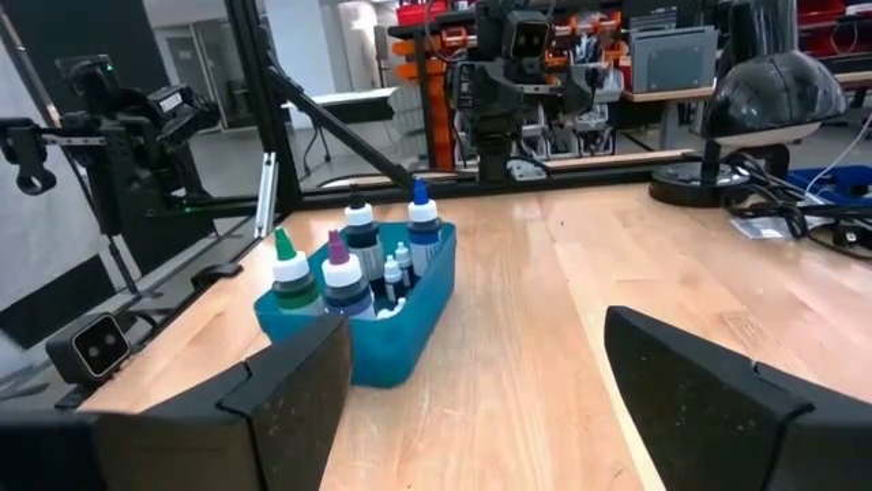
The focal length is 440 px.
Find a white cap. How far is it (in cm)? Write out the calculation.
Location: (344, 274)
Edges: (323, 275), (360, 267)
Apparent size = sqrt((360 - 323)^2 + (275 - 267)^2) = 38 px
True size: about 2.8 cm
Depth = focal length * true size / apparent size = 440 * 2.8 / 38 = 32.4 cm
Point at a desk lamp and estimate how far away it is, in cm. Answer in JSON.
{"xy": [780, 94], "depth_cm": 44.5}
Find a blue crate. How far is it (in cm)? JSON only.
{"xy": [388, 340], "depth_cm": 31.9}
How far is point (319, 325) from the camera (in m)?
0.09
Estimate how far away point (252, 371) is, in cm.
6.9
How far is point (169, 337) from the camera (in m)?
0.45
